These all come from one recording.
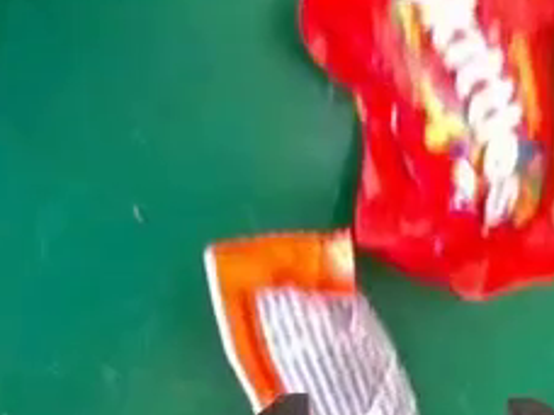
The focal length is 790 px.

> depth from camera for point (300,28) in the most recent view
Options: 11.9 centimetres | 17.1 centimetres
17.1 centimetres
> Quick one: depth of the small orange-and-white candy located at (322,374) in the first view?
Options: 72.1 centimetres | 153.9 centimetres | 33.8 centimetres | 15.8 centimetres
15.8 centimetres
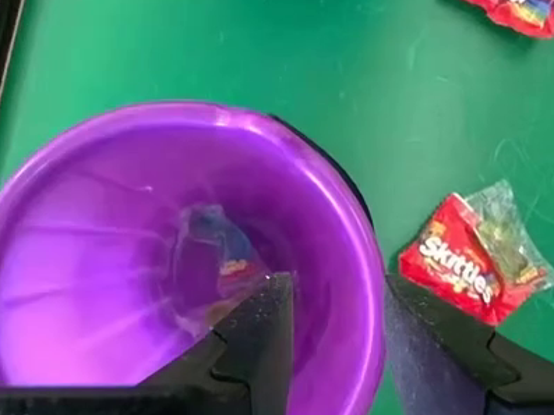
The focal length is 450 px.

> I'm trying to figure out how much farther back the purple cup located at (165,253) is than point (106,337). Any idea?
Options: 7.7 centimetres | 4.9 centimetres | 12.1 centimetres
4.9 centimetres
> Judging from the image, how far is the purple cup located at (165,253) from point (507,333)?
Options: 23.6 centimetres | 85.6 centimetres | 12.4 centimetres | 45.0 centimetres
23.6 centimetres
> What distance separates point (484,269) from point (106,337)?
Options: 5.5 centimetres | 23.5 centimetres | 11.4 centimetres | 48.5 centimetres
23.5 centimetres
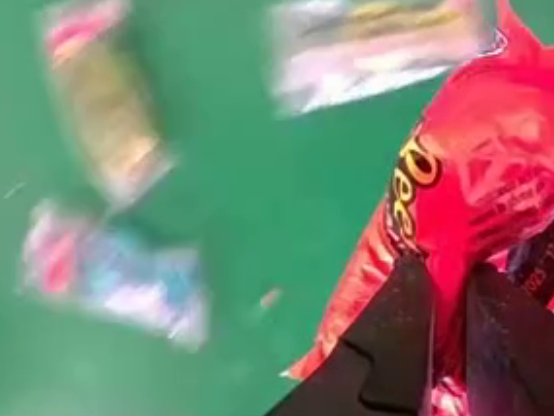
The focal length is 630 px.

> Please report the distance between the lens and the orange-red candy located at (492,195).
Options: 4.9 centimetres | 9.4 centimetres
9.4 centimetres
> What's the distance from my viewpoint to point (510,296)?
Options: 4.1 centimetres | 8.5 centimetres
8.5 centimetres
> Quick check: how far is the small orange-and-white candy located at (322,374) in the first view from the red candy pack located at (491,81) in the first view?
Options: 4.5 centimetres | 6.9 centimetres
6.9 centimetres
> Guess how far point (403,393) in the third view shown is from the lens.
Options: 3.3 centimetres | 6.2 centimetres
6.2 centimetres
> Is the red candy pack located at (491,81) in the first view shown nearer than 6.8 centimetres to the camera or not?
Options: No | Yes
No
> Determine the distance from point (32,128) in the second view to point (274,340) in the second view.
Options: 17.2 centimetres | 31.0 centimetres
31.0 centimetres
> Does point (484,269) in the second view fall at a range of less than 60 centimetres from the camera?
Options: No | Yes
Yes
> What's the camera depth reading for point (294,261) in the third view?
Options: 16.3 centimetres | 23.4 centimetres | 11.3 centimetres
23.4 centimetres
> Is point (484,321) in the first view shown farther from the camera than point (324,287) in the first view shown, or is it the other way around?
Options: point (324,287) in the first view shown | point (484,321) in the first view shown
point (484,321) in the first view shown
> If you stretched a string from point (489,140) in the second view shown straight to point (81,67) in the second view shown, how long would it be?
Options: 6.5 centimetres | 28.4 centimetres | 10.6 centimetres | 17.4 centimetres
28.4 centimetres
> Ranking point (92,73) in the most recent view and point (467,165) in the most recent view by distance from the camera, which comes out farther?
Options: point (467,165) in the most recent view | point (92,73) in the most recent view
point (92,73) in the most recent view
